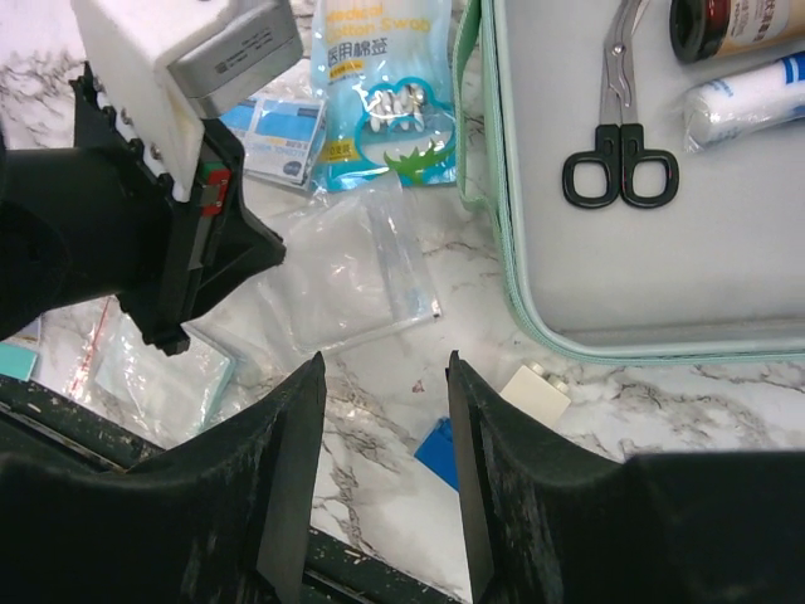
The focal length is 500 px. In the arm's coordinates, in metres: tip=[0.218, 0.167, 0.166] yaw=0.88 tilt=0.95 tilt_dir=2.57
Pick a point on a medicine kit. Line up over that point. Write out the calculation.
Medicine kit: at (669, 261)
Spot straight below the gripper: (436, 353)
Offset right in the picture ≈ 0.131 m
Offset up in the picture ≈ 0.051 m
Picture right, in the arm's axes = (cos(yaw), sin(yaw)) = (cos(0.88), sin(0.88)) = (0.637, 0.771)
Picture up, in the arm's axes = (-sin(yaw), cos(yaw)) = (-0.771, 0.637)
Move = offset right · picture right + offset up · picture up = 0.131 · (0.637, 0.771) + 0.051 · (-0.771, 0.637) = (0.044, 0.133) m
Target = tip + move = (0.218, 0.167) + (0.044, 0.133) = (0.262, 0.300) m
Length of the move = √(0.044² + 0.133²) = 0.140 m
Lined up to begin with (within 0.02 m)? 0.140 ≥ 0.02, so no
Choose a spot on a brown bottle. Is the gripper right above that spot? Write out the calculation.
Brown bottle: at (708, 28)
Spot straight below the gripper: (436, 353)
Offset right in the picture ≈ 0.141 m
Offset up in the picture ≈ 0.161 m
Picture right, in the arm's axes = (cos(yaw), sin(yaw)) = (cos(0.88), sin(0.88)) = (0.637, 0.771)
Picture up, in the arm's axes = (-sin(yaw), cos(yaw)) = (-0.771, 0.637)
Move = offset right · picture right + offset up · picture up = 0.141 · (0.637, 0.771) + 0.161 · (-0.771, 0.637) = (-0.034, 0.211) m
Target = tip + move = (0.218, 0.167) + (-0.034, 0.211) = (0.184, 0.378) m
Length of the move = √((-0.034)² + 0.211²) = 0.214 m
Lined up (within 0.02 m)? 0.214 ≥ 0.02, so no
